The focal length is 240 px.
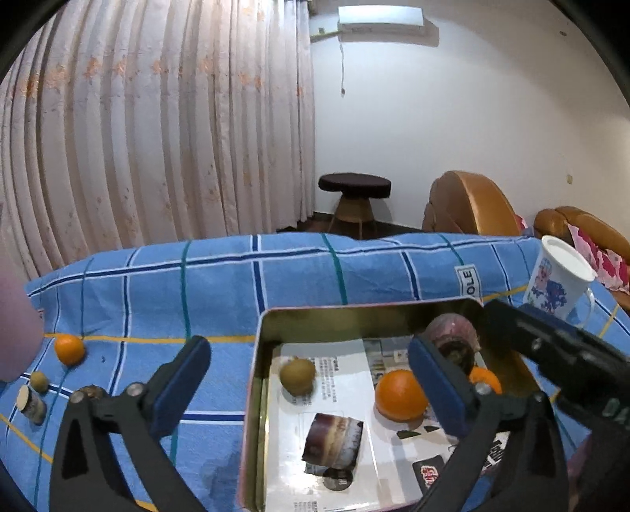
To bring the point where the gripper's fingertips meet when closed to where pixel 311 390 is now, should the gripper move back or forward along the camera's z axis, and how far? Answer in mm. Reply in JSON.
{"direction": "forward", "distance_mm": 35}

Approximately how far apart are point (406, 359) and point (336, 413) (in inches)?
3.15

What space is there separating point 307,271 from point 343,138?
2294 mm

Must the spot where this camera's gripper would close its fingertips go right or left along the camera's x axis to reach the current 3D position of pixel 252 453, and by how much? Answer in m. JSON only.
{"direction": "left", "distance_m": 0.031}

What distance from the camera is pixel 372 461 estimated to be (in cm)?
11.5

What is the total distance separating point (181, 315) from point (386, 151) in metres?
2.337

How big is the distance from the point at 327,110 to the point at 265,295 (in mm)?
2385

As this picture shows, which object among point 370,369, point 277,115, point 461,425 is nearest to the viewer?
point 461,425

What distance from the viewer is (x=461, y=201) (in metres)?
1.051

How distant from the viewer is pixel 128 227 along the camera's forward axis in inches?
31.62

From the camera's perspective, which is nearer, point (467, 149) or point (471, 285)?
point (471, 285)

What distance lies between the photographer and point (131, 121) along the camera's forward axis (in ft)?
2.197

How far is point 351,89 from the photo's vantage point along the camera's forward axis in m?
1.810

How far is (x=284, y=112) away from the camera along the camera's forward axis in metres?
1.620

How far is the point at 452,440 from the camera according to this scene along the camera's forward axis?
116 millimetres

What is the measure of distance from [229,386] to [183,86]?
1277mm

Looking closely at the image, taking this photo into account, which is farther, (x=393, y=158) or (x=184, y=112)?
(x=393, y=158)

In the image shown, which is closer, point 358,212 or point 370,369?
point 370,369

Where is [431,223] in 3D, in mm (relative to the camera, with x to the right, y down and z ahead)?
(986, -367, 1718)

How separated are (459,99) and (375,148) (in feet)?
3.400

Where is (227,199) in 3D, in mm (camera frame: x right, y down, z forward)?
(-471, -411, 1308)

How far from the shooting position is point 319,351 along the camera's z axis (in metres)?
0.200

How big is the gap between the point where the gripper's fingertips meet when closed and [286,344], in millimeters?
83

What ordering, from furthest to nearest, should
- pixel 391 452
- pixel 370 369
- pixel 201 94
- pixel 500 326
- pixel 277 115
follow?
1. pixel 277 115
2. pixel 201 94
3. pixel 370 369
4. pixel 391 452
5. pixel 500 326

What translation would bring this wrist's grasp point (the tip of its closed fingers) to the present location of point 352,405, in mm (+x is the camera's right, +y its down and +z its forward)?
(33, 65, 25)

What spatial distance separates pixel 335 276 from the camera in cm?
22.7

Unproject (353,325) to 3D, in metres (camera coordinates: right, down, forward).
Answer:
(0.039, 0.047, 0.198)
